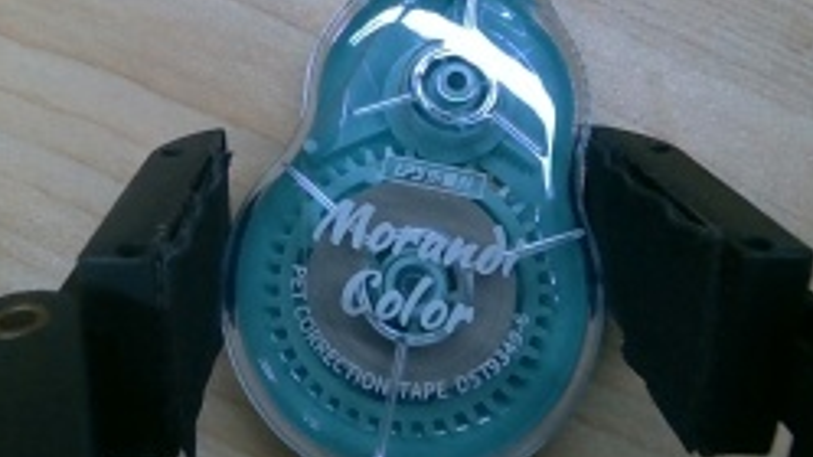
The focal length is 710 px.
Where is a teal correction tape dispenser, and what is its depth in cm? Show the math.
Pixel: (416, 315)
Edges: (258, 186), (583, 156)
Size in the image = √((583 - 258)² + (186 - 156)²) = 326 px
True size ≈ 3.9 cm
Depth = focal length · true size / size in the image = 710 · 3.9 / 326 = 8.5 cm
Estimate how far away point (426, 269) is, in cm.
7.9
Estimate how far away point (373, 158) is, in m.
0.082
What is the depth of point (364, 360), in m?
0.079
